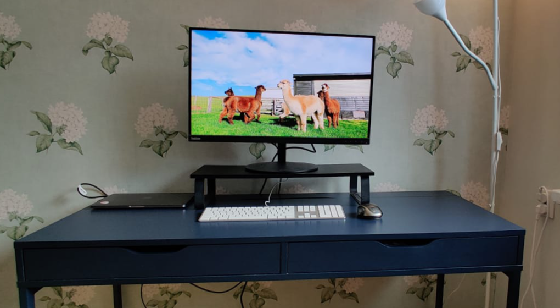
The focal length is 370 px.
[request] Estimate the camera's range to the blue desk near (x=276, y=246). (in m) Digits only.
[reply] 0.97
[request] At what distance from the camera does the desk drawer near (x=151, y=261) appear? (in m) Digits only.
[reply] 0.95
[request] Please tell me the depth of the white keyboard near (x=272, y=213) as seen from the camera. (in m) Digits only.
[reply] 1.10
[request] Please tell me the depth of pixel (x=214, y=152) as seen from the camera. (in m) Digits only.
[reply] 1.43
